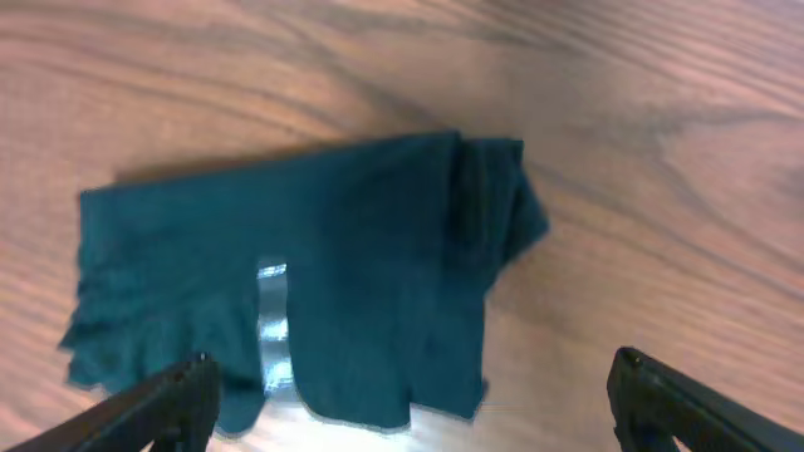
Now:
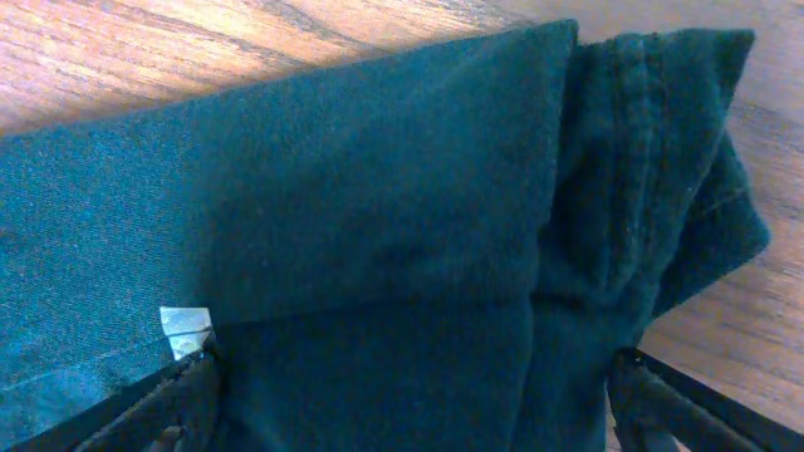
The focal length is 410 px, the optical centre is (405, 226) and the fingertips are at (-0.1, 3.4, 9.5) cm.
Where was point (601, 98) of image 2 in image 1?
[468, 167]
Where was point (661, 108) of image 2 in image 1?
[491, 172]
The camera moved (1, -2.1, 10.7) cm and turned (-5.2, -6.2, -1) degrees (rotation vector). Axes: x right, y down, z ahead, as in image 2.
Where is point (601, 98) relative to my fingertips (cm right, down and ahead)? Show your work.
In image 1: (468, 167)
Lens distortion: small
Without the rotation = (468, 167) rotated by (5.2, 6.2, 1) degrees = (517, 128)
Shift in x = 517 - 601 = -84 px
Pixels from centre = 517 - 405 = 112 px
Depth = (focal length * move right - pixels from centre * move ahead) / shift = (410 * 1 - 112 * 10.7) / (-84) = (410 - 1198.4) / (-84) = -788.4 / (-84) = 9.4 cm
Right of the camera = (x - centre x) * depth / focal length = (601 - 405) * 9.4 / 410 = 4.5 cm
Down from the camera = (y - centre y) * depth / focal length = (98 - 226) * 9.4 / 410 = -2.9 cm
Offset = (right, down, depth) - fingertips = (4.5, -2.9, 9.4) - (-0.1, 3.4, 9.5) = (4.6, -6.3, -0.1) cm
Would the fingertips close on that exact spot? no
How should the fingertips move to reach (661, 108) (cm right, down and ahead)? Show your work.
In image 1: (491, 172)
Lens distortion: small
Without the rotation = (491, 172) rotated by (5.2, 6.2, 1) degrees = (542, 133)
Shift in x = 542 - 661 = -119 px
Pixels from centre = 542 - 405 = 137 px
Depth = (focal length * move right - pixels from centre * move ahead) / shift = (410 * 1 - 137 * 10.7) / (-119) = (410 - 1465.9) / (-119) = -1055.9 / (-119) = 8.9 cm
Right of the camera = (x - centre x) * depth / focal length = (661 - 405) * 8.9 / 410 = 5.6 cm
Down from the camera = (y - centre y) * depth / focal length = (108 - 226) * 8.9 / 410 = -2.6 cm
Offset = (right, down, depth) - fingertips = (5.6, -2.6, 8.9) - (-0.1, 3.4, 9.5) = (5.7, -6.0, -0.6) cm
Would the fingertips close on that exact spot? no
